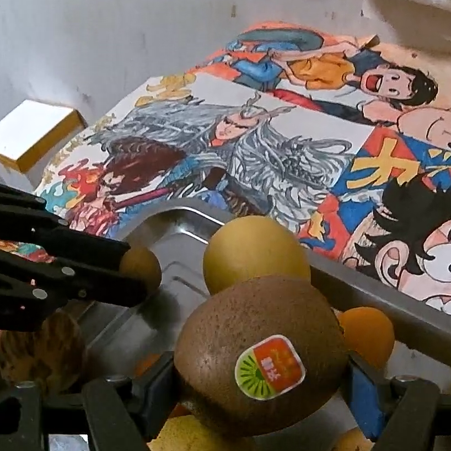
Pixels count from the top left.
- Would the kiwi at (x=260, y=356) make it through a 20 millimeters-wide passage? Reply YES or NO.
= NO.
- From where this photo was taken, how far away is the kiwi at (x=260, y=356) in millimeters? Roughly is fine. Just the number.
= 115
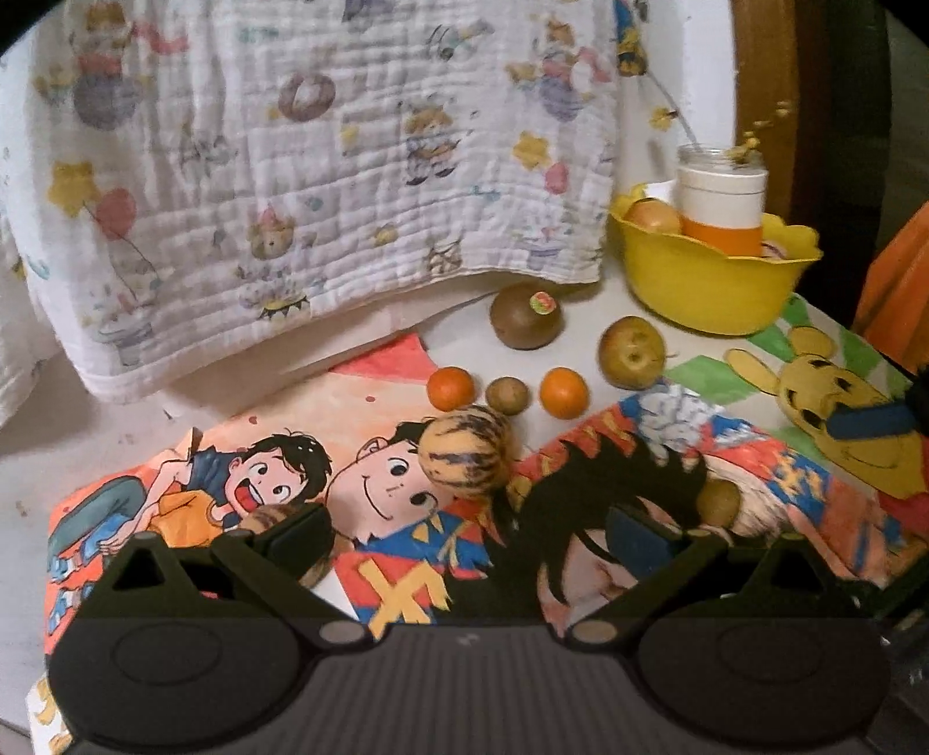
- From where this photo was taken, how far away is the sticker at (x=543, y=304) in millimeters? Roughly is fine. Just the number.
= 337
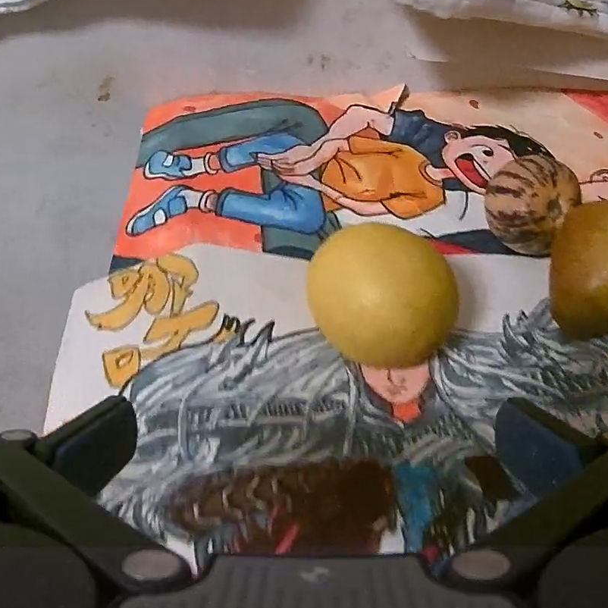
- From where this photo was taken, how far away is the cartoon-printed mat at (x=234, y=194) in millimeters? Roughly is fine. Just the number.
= 303
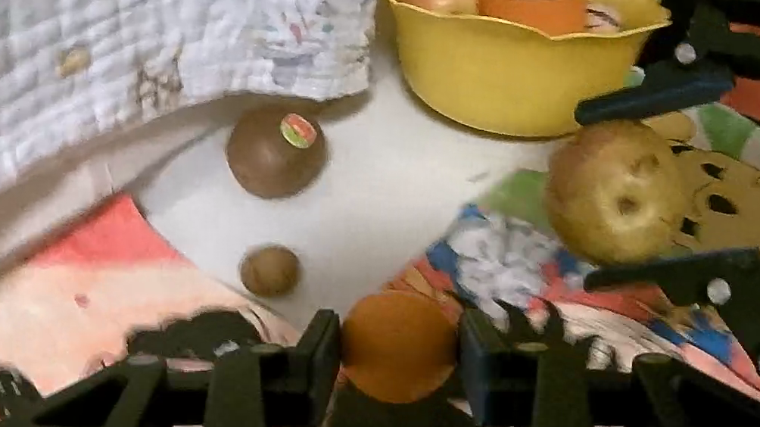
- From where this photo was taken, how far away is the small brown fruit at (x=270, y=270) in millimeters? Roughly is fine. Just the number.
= 263
